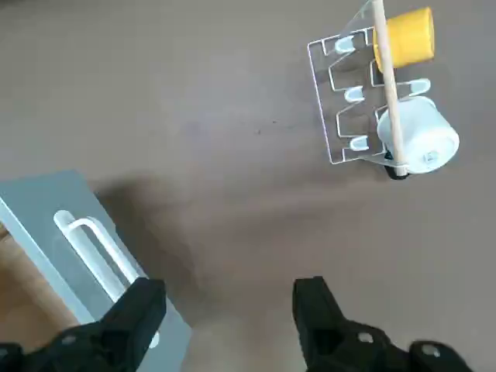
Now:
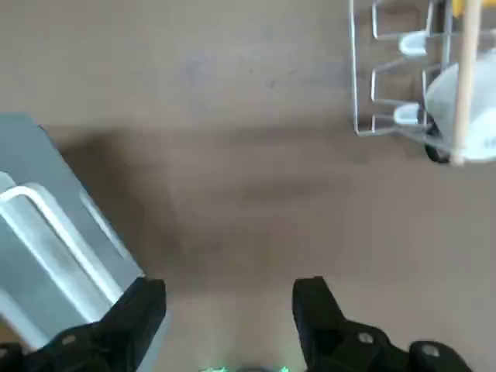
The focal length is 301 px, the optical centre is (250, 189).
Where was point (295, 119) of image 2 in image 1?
[281, 158]
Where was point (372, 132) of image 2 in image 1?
[343, 161]
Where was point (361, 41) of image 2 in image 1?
[323, 94]
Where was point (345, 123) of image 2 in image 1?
[322, 157]
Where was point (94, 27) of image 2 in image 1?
[118, 104]
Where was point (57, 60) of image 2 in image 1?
[89, 131]
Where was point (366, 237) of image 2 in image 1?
[355, 251]
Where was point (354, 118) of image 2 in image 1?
[328, 152]
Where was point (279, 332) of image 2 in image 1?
[291, 352]
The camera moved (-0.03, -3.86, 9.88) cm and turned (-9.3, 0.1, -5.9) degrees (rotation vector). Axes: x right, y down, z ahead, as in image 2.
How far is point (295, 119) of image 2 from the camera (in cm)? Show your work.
Same point in image 1: (281, 158)
Lens distortion: small
Corrected for the turn = (281, 158) rotated by (9.3, -0.1, 5.9) degrees = (287, 111)
Disparity in x = 287 − 295 = -8 px, too small to triangulate
Depth by eye ≈ 47.5 cm
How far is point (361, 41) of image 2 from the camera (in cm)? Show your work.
Same point in image 1: (323, 94)
Lens distortion: small
Corrected for the turn = (323, 94) rotated by (9.3, -0.1, 5.9) degrees = (340, 46)
Disparity in x = 340 − 361 = -21 px
Pixels from centre = 340 − 250 = 90 px
Depth = (focal length × move right − pixels from centre × move ahead) ÷ disparity = (301 × (-0.03) − 90 × 9.88) ÷ (-21) = (-9.03 − 889.2) ÷ (-21) = -898.23 ÷ (-21) = 42.8 cm
